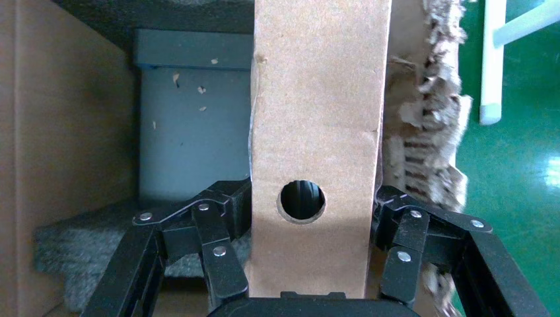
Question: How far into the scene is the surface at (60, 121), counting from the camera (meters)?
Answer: Roughly 0.281 m.

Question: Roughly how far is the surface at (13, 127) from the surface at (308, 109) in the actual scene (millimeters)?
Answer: Roughly 259 mm.

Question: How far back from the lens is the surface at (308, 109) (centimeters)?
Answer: Roughly 11.8 cm.

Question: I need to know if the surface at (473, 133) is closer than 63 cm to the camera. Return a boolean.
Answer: False

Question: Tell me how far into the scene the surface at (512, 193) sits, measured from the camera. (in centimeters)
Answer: Roughly 95.5 cm.

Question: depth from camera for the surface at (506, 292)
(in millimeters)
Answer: Roughly 76 mm.

